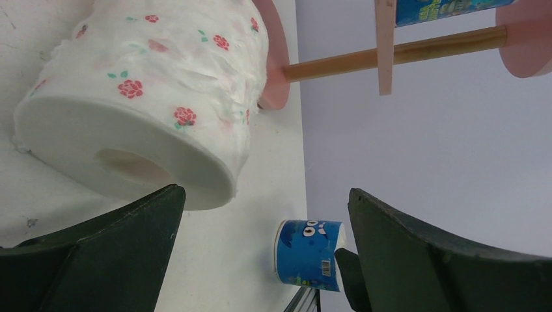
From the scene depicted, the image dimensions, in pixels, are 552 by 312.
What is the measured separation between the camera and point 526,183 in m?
0.56

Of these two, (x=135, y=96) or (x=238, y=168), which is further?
(x=238, y=168)

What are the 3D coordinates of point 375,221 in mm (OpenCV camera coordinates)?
(39, 24, 109)

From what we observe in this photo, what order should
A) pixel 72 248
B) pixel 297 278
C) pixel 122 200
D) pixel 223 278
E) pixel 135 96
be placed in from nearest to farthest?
pixel 72 248
pixel 135 96
pixel 122 200
pixel 223 278
pixel 297 278

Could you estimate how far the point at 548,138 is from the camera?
0.55 metres

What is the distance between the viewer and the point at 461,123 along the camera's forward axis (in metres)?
0.60

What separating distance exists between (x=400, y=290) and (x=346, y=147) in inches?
24.47

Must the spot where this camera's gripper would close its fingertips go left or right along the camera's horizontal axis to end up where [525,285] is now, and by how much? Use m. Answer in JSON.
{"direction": "right", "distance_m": 0.048}

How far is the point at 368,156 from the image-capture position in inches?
26.36

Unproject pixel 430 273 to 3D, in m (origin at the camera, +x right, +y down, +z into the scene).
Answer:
(0.039, 0.029, 0.070)

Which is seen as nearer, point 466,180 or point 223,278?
point 223,278

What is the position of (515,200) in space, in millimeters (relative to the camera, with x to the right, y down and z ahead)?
(491, 83, 565)

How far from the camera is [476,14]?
0.60 metres

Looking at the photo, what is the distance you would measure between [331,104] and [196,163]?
0.62 m

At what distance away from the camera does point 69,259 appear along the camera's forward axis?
68mm

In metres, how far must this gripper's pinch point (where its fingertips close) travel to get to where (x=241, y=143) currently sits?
0.03

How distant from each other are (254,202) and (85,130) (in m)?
0.30

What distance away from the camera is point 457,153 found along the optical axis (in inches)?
23.80

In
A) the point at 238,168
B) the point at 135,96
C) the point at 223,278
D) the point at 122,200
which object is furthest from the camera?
the point at 223,278

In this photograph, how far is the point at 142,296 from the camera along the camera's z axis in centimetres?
10.4

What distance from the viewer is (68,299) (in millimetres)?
68

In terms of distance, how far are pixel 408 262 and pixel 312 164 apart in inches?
25.02

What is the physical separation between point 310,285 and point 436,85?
50.6 centimetres

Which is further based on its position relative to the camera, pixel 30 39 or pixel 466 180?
pixel 466 180

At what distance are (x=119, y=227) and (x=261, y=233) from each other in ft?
1.13

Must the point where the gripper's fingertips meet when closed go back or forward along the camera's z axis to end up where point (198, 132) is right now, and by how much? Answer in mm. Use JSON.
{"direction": "back", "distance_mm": 30}

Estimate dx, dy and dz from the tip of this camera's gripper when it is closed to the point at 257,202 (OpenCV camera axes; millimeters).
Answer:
(-20, 47, 268)
